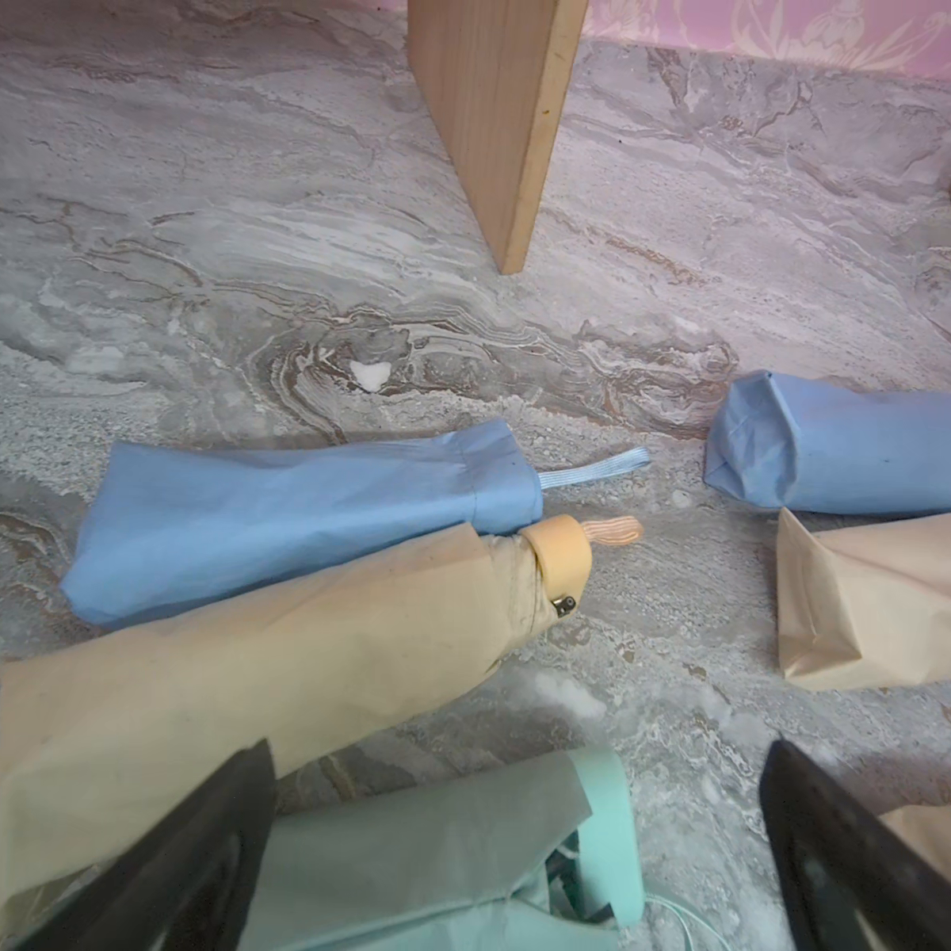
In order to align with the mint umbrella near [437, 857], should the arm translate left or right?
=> left
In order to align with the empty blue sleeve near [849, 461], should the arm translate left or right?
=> right
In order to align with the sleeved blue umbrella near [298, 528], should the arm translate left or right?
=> left
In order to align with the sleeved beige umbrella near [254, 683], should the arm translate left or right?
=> left
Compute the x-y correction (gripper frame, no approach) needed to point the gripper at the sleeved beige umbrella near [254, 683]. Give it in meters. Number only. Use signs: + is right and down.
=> [-0.080, 0.041]
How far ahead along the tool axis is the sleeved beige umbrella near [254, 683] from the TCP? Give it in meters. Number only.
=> 0.056
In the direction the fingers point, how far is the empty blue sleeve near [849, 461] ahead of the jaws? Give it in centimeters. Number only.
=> 17.0
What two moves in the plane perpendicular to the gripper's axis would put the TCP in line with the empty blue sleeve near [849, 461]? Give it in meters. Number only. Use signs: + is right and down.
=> [0.161, 0.027]
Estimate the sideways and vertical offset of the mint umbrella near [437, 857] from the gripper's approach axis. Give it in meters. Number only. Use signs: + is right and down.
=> [-0.024, 0.082]
